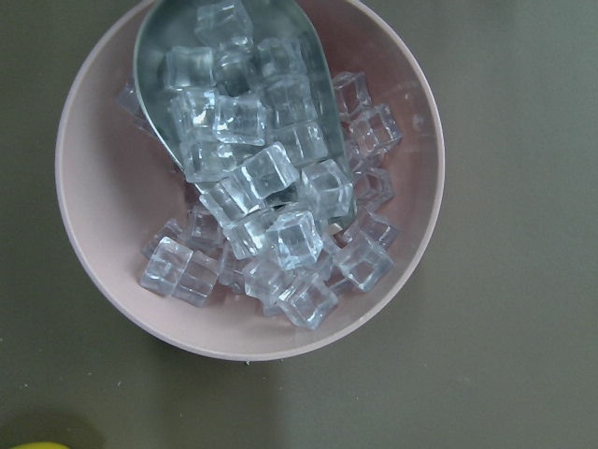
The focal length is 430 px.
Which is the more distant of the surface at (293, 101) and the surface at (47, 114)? The surface at (47, 114).
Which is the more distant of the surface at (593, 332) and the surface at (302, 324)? The surface at (593, 332).
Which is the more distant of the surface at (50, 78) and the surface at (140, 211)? The surface at (50, 78).
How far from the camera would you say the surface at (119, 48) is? Looks like 0.234 meters.
